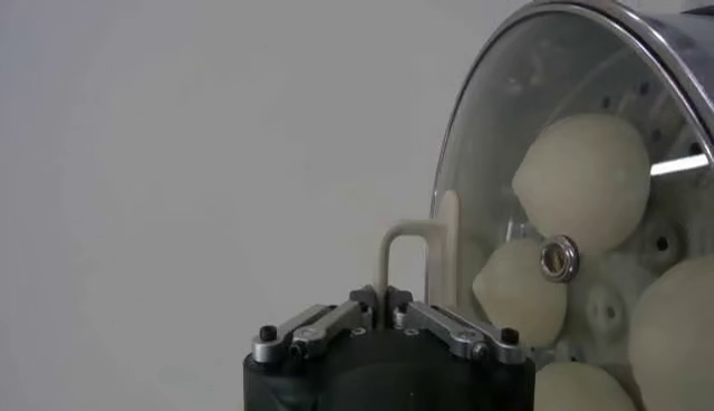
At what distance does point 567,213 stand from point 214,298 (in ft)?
1.454

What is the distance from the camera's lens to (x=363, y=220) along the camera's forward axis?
49.3cm

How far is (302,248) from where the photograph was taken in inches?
19.12

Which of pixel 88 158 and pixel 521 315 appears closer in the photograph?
pixel 521 315

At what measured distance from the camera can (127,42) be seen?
497 millimetres

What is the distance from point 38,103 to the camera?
0.490 m

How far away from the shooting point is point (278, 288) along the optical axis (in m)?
0.483

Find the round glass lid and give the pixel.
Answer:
[508, 145]

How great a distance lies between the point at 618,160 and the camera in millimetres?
167

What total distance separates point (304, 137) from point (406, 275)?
0.757ft

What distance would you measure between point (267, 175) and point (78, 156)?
10.08 inches

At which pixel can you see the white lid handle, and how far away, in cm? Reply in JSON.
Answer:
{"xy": [407, 248], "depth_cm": 49.4}

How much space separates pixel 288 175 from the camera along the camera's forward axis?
1.617 feet

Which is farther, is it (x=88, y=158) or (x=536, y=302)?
(x=88, y=158)

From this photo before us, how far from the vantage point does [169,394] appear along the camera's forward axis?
47.9 centimetres

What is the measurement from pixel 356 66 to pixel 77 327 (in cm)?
51.6

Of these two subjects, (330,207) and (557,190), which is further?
(330,207)

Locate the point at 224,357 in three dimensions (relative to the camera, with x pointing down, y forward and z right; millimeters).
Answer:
(199, 484, -178)

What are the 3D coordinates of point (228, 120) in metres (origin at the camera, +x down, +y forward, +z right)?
(-0.118, 0.497, -0.178)
